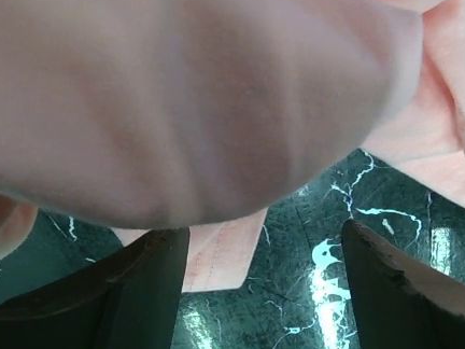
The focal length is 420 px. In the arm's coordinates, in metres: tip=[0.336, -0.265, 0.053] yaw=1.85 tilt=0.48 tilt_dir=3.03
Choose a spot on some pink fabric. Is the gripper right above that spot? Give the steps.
Pink fabric: at (143, 71)
Going straight down, the gripper lands at: (248, 182)
Gap right in the picture: about -0.033 m
Gap up in the picture: about 0.063 m
Picture right, in the arm's axes = (cos(yaw), sin(yaw)) = (cos(1.85), sin(1.85)) = (-0.276, 0.961)
Picture up, in the arm's axes = (-sin(yaw), cos(yaw)) = (-0.961, -0.276)
Move = gap right * picture right + gap up * picture up = -0.033 * (-0.276, 0.961) + 0.063 * (-0.961, -0.276) = (-0.051, -0.049) m
Target = tip + move = (0.336, -0.265) + (-0.051, -0.049) = (0.285, -0.314) m
Distance to move = sqrt((-0.051)^2 + (-0.049)^2) = 0.071 m
Lined up (within 0.02 m)? 0.071 >= 0.02, so no
